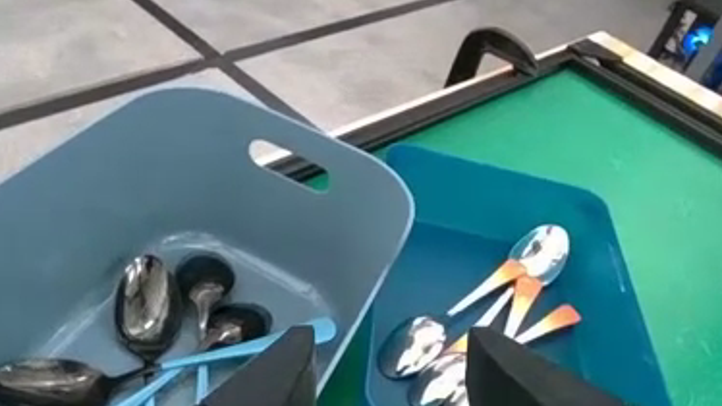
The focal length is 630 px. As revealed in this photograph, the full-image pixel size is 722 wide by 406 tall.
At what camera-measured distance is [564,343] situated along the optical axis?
46.9cm

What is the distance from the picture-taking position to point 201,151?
1.325ft

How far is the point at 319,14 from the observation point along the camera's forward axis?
258.1 cm

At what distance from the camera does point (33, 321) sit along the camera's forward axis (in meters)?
0.344

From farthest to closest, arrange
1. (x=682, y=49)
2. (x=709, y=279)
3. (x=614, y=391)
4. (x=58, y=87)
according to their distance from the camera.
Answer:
1. (x=682, y=49)
2. (x=58, y=87)
3. (x=709, y=279)
4. (x=614, y=391)

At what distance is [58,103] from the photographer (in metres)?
1.789

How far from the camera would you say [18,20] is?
2.061m

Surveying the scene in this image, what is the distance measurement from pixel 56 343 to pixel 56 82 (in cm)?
173.0

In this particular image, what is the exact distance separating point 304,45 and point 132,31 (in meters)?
0.613

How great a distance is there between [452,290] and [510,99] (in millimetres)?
340

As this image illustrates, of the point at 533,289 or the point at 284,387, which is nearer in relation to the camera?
the point at 284,387

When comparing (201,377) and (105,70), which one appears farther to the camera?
(105,70)

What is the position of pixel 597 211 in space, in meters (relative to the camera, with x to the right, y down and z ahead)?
(0.187, 0.008, 0.504)

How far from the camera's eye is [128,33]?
2152mm

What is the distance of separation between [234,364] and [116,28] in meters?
2.076

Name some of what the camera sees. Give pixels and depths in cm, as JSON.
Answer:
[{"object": "light blue bin", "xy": [0, 289], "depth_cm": 31.2}]

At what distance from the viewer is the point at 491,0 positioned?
10.224ft

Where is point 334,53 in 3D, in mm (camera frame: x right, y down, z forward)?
(-101, -556, 2382)
